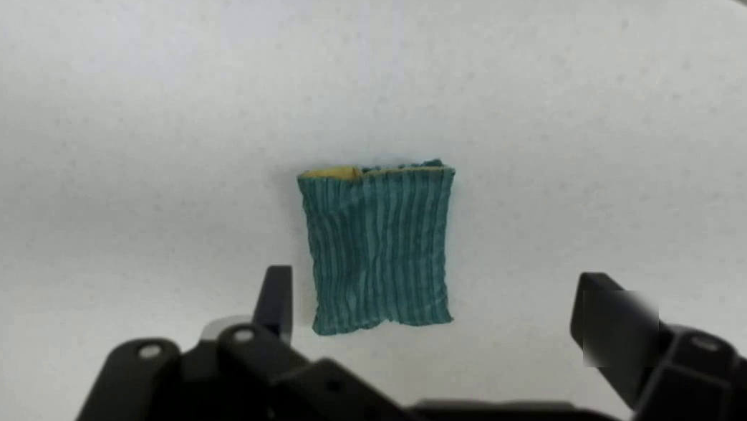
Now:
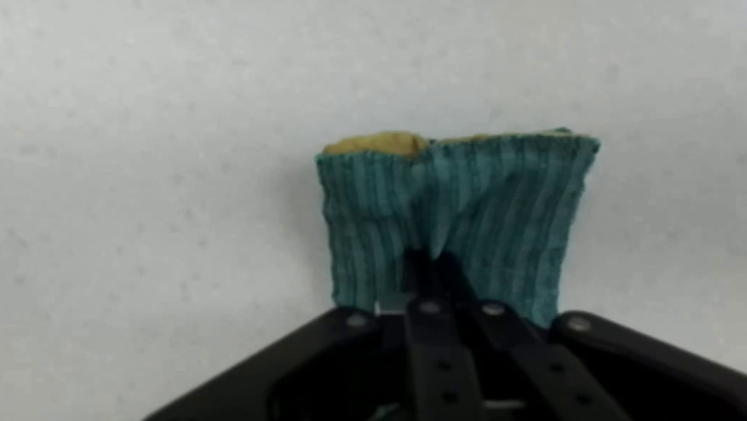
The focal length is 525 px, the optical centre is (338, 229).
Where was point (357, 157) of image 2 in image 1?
moved
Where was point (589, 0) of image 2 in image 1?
[294, 55]
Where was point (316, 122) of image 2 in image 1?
[138, 101]
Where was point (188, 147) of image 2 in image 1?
[62, 104]
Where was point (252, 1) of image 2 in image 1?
[97, 22]
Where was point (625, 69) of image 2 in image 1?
[314, 99]
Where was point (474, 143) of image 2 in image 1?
moved
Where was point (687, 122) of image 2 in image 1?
[347, 134]
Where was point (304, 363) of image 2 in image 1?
on the gripper
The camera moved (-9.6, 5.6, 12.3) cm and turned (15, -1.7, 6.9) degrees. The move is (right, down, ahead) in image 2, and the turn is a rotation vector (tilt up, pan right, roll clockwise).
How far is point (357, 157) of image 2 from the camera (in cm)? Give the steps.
Same point in image 1: it moved, so can't triangulate
Estimated depth ≈ 15.2 cm
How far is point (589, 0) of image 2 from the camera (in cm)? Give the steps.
Same point in image 1: (294, 55)
Lens distortion: small
Corrected for the turn = (294, 55) rotated by (-15, 1.7, -6.9) degrees = (300, 204)
Parallax in x = 300 − 589 = -289 px
Pixels from centre = 300 − 338 = -38 px
Depth = (focal length × move right − pixels from centre × move ahead) ÷ parallax = (525 × (-9.6) − (-38) × 12.3) ÷ (-289) = (-5040 − (-467.4)) ÷ (-289) = -4572.6 ÷ (-289) = 15.8 cm
